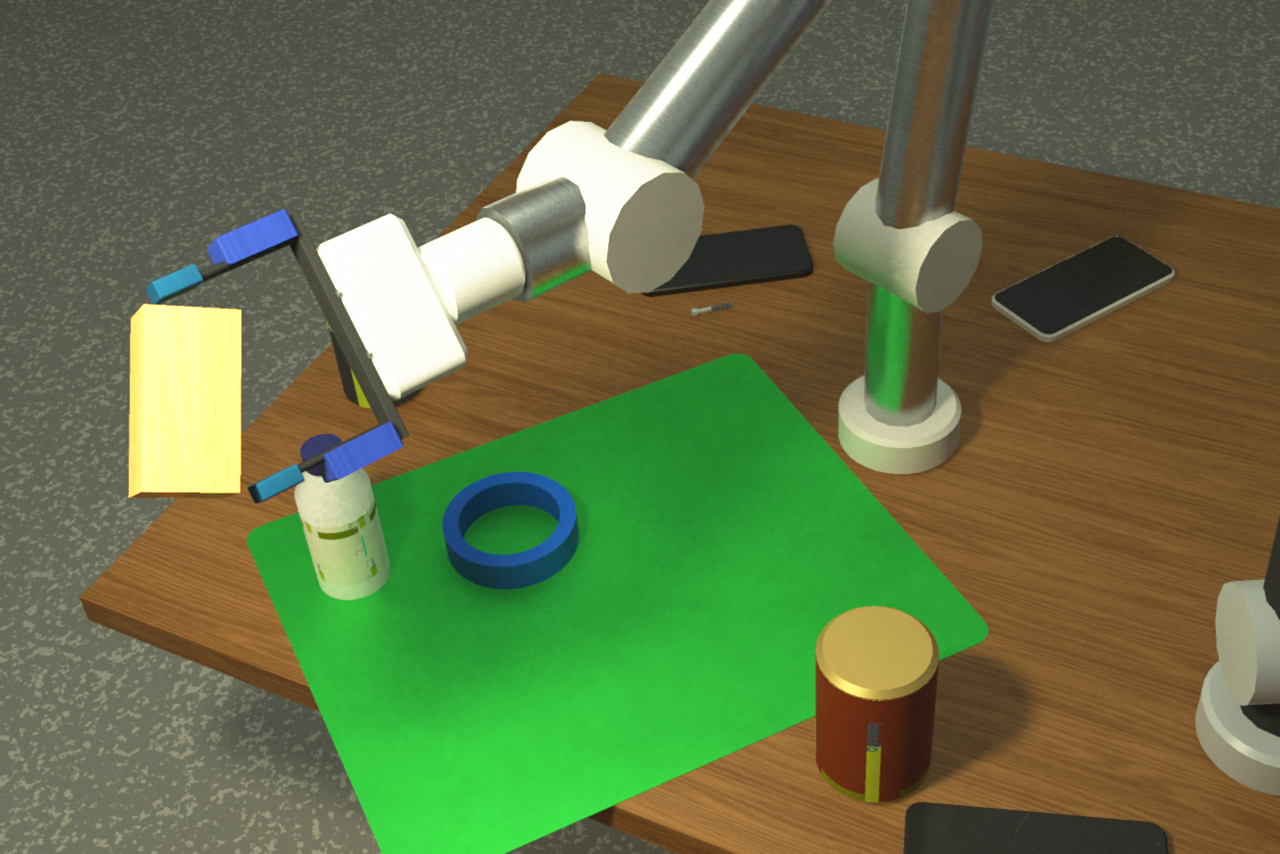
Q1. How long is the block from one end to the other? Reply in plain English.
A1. I'd guess 3.6 inches.

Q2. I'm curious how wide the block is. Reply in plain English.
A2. That'd be about 2.0 inches.

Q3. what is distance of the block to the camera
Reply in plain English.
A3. 31.1 inches, roughly.

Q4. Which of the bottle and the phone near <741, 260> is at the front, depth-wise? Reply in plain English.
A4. The bottle, I think.

